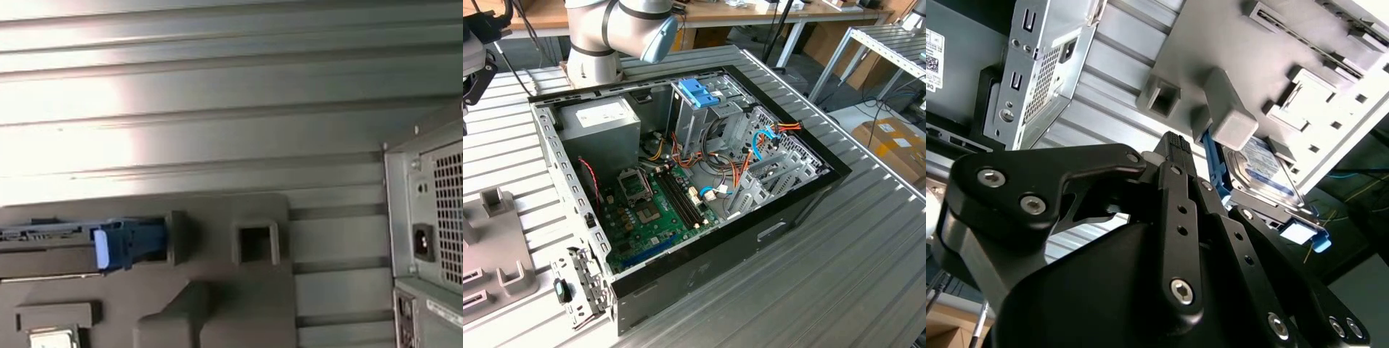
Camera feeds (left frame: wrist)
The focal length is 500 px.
How far from the camera would you say the grey fixture at (x=228, y=309) is (cm)? Use a full sentence.
Judging by eye, the grey fixture at (x=228, y=309) is 36.6 cm from the camera.
depth of the disk at (x=27, y=245)
Measure in cm. Use a full sentence.
Seen from the camera, the disk at (x=27, y=245) lies at a depth of 22.5 cm.
i need the depth for the ribbed metal table at (x=241, y=5)
Measure in cm. Use a full sentence.
From the lens, the ribbed metal table at (x=241, y=5) is about 38.8 cm away.
In this picture, how far from the camera is the spot at pixel (x=59, y=60) (cm)? Use a full sentence.
The estimated depth of the spot at pixel (x=59, y=60) from the camera is 39.2 cm.
